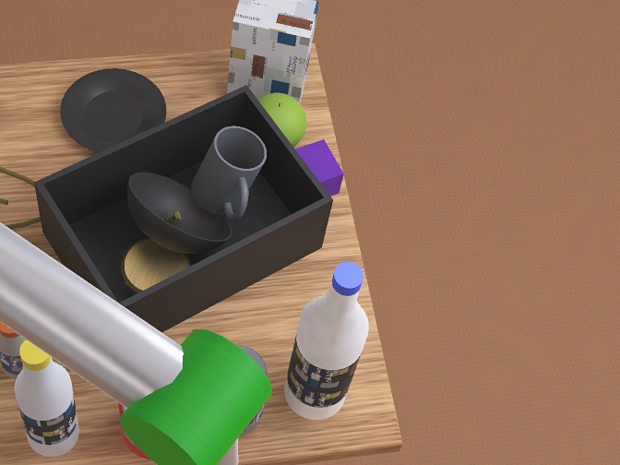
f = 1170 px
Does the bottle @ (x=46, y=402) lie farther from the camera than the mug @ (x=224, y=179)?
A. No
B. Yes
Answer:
A.
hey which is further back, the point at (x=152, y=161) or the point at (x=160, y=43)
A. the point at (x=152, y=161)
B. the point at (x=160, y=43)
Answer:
B.
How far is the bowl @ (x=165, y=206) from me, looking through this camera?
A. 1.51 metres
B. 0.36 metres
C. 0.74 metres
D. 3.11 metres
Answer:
A.
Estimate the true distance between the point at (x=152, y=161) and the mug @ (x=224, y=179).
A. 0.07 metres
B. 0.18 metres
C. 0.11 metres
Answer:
C.
